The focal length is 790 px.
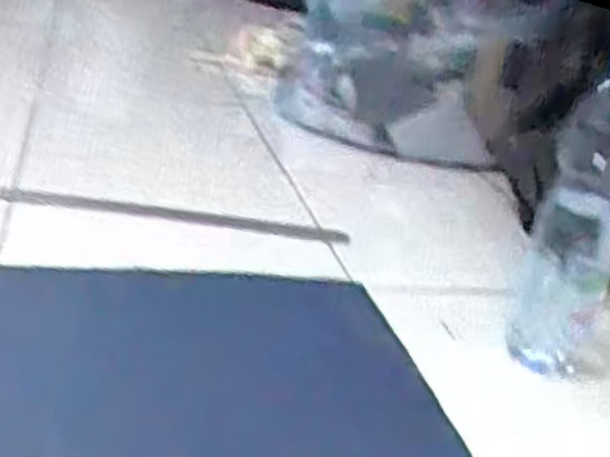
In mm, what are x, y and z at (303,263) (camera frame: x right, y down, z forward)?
(-2, 47, 1050)

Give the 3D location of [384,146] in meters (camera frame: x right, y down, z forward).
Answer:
(0.145, -0.149, 1.428)

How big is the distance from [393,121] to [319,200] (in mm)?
256

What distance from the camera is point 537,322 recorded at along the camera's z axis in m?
0.826

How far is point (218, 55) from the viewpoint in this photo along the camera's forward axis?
178.8 centimetres

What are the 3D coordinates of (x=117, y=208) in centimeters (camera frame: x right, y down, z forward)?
(-24.3, -2.6, 103.2)

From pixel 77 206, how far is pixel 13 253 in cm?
12.5

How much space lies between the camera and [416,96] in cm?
144.4

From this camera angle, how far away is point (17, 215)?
1019mm

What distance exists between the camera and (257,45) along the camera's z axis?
178.4cm

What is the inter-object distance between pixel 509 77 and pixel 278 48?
1.762ft

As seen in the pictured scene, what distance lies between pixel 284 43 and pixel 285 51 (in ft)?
0.125

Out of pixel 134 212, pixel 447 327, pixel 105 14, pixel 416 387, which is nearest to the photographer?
pixel 416 387

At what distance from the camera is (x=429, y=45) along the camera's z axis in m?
1.235

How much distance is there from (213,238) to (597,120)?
1.654 feet

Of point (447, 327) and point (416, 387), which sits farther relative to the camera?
point (447, 327)

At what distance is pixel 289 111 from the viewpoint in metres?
1.471

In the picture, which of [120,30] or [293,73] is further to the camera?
[120,30]

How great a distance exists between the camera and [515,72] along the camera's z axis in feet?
5.145

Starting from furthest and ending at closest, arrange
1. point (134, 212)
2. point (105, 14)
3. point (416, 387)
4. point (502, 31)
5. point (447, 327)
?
point (105, 14)
point (502, 31)
point (134, 212)
point (447, 327)
point (416, 387)

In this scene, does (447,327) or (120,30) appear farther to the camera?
(120,30)

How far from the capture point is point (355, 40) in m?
1.372

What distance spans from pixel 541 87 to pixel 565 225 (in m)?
0.976
